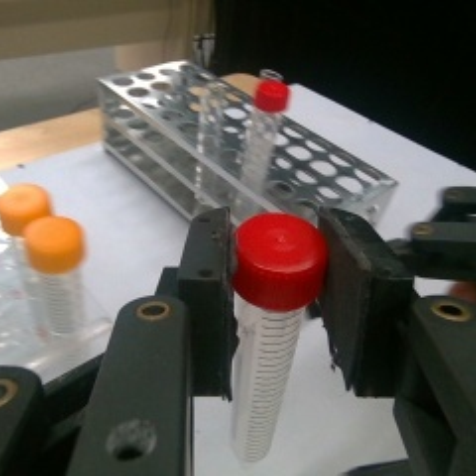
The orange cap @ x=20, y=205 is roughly 0.8 inches across.
